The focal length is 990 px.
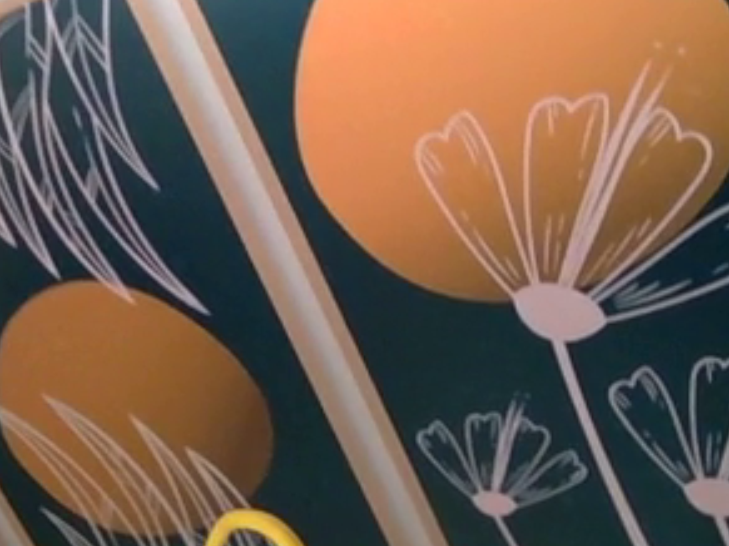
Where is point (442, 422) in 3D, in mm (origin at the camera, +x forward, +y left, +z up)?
(700, -53, -104)

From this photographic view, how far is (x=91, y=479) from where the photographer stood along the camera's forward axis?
788mm

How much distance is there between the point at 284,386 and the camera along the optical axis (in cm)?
71.4

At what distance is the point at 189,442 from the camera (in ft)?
2.466

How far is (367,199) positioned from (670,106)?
7.47 inches

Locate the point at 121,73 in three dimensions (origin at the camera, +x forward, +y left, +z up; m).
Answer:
(0.634, 0.159, 0.130)

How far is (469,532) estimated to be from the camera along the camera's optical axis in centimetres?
73.4

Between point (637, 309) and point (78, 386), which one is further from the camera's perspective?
point (78, 386)

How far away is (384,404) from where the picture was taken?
27.68 inches

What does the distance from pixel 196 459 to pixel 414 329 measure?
8.34 inches

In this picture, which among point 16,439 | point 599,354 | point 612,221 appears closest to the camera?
point 612,221

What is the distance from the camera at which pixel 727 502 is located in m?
0.682

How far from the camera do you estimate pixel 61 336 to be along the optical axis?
73.4cm

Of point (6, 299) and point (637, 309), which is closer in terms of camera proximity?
point (637, 309)

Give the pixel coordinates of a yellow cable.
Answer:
(251,537)

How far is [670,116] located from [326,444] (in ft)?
1.082

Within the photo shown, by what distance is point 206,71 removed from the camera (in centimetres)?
62.3

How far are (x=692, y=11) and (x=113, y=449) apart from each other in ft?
1.700
